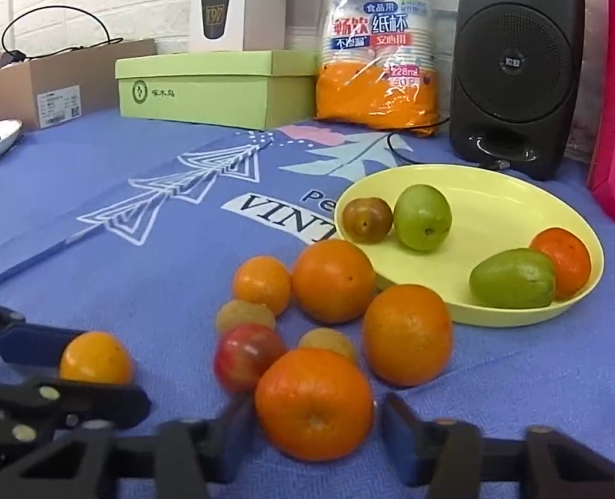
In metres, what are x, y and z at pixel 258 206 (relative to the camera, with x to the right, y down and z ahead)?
(-0.036, -0.032, 0.321)

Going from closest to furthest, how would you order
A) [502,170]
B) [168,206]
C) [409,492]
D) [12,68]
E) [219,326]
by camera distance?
[409,492] → [219,326] → [168,206] → [502,170] → [12,68]

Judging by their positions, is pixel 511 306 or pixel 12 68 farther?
pixel 12 68

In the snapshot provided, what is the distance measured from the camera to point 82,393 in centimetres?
13.6

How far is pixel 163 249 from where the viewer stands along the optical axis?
27.5cm

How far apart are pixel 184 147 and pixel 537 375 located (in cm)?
39.7

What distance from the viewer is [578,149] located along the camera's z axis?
458mm

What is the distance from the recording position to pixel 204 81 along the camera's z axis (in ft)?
1.640

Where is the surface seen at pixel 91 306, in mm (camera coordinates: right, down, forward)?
(-121, 30, 221)

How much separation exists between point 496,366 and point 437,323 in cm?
4.8

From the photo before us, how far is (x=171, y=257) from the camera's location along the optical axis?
0.872 ft

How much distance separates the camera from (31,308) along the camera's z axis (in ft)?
0.711

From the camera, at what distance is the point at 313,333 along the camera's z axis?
0.588 ft

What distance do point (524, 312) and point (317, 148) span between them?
0.972 ft

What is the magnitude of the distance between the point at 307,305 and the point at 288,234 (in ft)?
0.279

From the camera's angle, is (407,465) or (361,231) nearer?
(407,465)

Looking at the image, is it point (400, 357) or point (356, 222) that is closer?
point (400, 357)

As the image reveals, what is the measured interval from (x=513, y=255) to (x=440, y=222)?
0.058 meters

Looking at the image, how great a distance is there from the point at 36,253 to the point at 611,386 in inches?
14.06

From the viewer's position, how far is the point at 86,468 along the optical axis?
2.49 inches

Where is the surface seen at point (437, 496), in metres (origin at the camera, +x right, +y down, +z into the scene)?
(0.021, 0.040, 0.060)

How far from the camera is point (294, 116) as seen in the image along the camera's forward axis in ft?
1.683

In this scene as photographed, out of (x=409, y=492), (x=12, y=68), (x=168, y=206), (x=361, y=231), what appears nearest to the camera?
(x=409, y=492)
